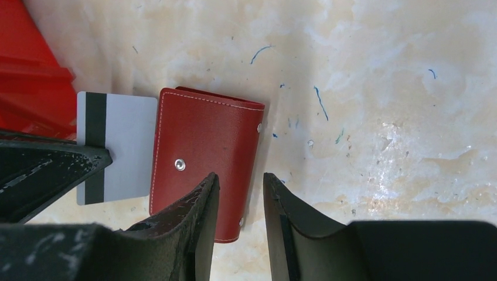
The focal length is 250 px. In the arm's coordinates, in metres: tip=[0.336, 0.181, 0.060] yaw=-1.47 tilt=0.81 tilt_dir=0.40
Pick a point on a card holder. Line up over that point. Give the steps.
Card holder: at (209, 122)
Spot straight below the gripper: (260, 163)
Gap right in the picture ≈ -0.031 m
Gap up in the picture ≈ 0.031 m
Picture right, in the arm's axes = (cos(yaw), sin(yaw)) = (cos(-1.47), sin(-1.47)) = (0.101, -0.995)
Picture up, in the arm's axes = (-sin(yaw), cos(yaw)) = (0.995, 0.101)
Move = gap right · picture right + gap up · picture up = -0.031 · (0.101, -0.995) + 0.031 · (0.995, 0.101) = (0.028, 0.034) m
Target = tip + move = (0.336, 0.181) + (0.028, 0.034) = (0.364, 0.215) m
Length of the move = √(0.028² + 0.034²) = 0.044 m
Lined up already (within 0.02 m)? 0.044 ≥ 0.02, so no
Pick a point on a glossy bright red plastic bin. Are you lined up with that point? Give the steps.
Glossy bright red plastic bin: at (37, 91)
Spot straight below the gripper: (260, 163)
Gap right in the picture ≈ -0.165 m
Gap up in the picture ≈ 0.054 m
Picture right, in the arm's axes = (cos(yaw), sin(yaw)) = (cos(-1.47), sin(-1.47)) = (0.101, -0.995)
Picture up, in the arm's axes = (-sin(yaw), cos(yaw)) = (0.995, 0.101)
Move = gap right · picture right + gap up · picture up = -0.165 · (0.101, -0.995) + 0.054 · (0.995, 0.101) = (0.037, 0.170) m
Target = tip + move = (0.336, 0.181) + (0.037, 0.170) = (0.373, 0.351) m
Length of the move = √(0.037² + 0.170²) = 0.174 m
Lined up (within 0.02 m)? 0.174 ≥ 0.02, so no
